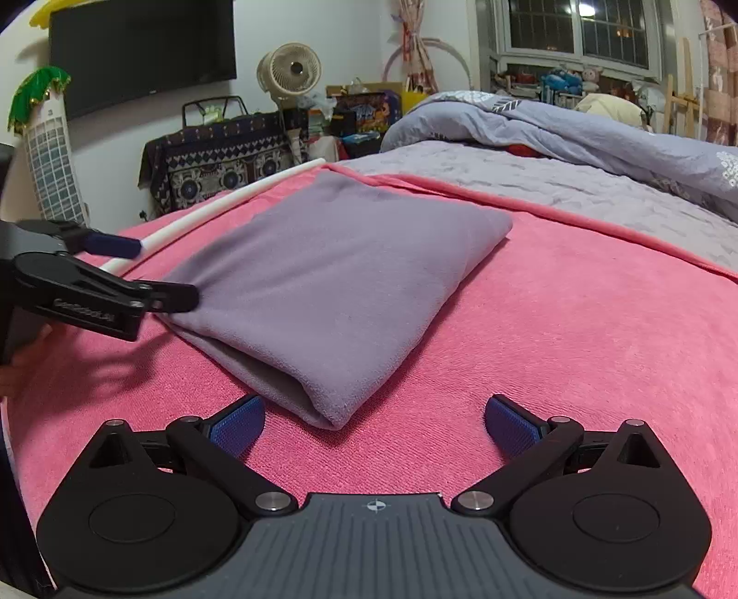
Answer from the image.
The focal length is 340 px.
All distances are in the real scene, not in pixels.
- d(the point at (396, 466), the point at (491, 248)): 0.20 m
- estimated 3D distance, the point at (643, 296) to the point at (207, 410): 0.32 m
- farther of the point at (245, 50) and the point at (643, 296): the point at (245, 50)
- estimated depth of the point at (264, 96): 1.50 m
